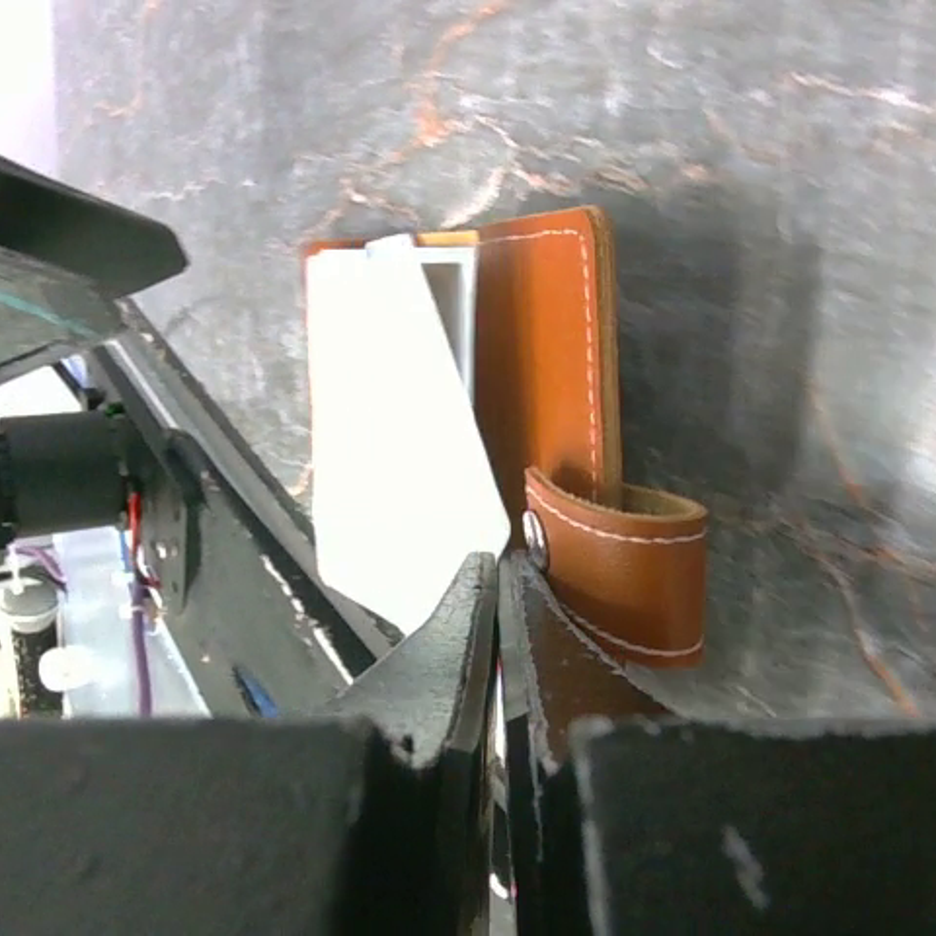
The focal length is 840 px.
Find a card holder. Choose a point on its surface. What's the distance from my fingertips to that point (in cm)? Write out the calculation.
Where the fingertips would meet: at (500, 568), depth ≈ 14.9 cm
Card holder: at (617, 535), depth ≈ 12.3 cm
Forward = object depth - fingertip depth = 12.3 - 14.9 = -2.6 cm
Right of the fingertips ≈ 1.7 cm
Down from the fingertips ≈ -0.8 cm
Total distance = √(forward² + right² + down²) = √((-2.6)² + 1.7² + (-0.8)²) = 3.2 cm
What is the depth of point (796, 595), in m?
0.133
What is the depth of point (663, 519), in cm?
12.1
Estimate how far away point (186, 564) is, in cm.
39.0
